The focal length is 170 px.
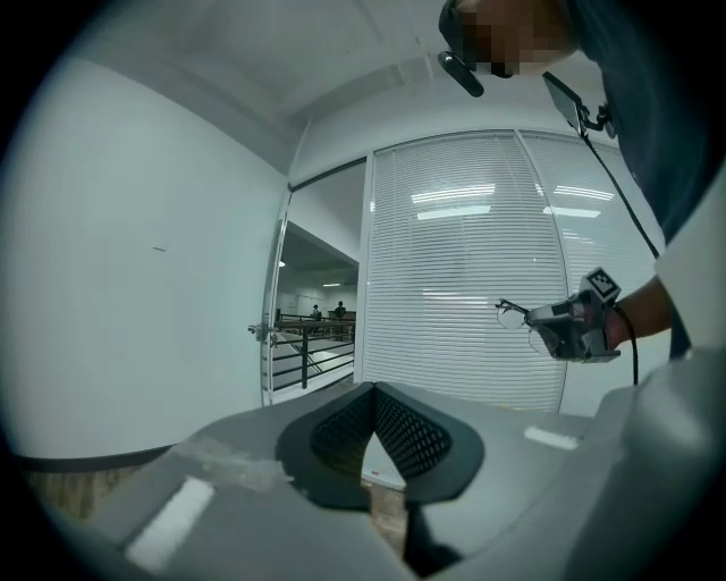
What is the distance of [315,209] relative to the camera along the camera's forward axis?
2.300 meters

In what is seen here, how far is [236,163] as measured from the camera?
1.067 m

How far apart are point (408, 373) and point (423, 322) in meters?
0.293

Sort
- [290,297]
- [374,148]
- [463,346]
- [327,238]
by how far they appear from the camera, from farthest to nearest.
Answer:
[290,297] > [327,238] > [374,148] > [463,346]

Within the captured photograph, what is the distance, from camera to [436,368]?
82.3cm

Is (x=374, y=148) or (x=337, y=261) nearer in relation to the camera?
(x=374, y=148)

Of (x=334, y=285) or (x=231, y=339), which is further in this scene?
(x=334, y=285)

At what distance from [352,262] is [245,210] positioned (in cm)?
245.0

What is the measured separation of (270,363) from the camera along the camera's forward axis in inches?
55.55

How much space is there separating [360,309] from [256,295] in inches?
39.46

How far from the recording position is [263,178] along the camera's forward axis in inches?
52.62

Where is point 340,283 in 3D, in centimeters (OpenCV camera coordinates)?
(-86.6, -31.0, 543.7)

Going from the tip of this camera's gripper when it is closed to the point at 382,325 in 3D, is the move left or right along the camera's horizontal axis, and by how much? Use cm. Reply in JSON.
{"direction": "right", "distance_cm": 7.9}

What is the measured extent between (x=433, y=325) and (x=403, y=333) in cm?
17.1

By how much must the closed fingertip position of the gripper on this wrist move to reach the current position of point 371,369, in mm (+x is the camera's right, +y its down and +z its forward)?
(14, 397, 842)

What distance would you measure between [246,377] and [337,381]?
1.730 metres

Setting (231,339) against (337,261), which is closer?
(231,339)

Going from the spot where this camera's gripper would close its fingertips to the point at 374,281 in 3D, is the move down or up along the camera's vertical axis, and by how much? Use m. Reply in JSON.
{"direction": "up", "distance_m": 0.118}

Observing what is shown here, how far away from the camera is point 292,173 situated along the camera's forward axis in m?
1.526

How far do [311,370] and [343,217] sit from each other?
9.088ft

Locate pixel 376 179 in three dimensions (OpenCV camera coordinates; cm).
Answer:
(6.1, -84.4, 113.7)

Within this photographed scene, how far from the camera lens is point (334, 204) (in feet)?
8.748

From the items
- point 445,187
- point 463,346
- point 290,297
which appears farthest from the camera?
point 290,297

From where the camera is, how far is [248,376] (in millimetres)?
1226

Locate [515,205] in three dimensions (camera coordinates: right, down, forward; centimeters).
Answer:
(84.9, -50.0, 73.6)

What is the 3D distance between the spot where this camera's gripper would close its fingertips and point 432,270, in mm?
886

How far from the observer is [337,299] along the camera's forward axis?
17.737 ft
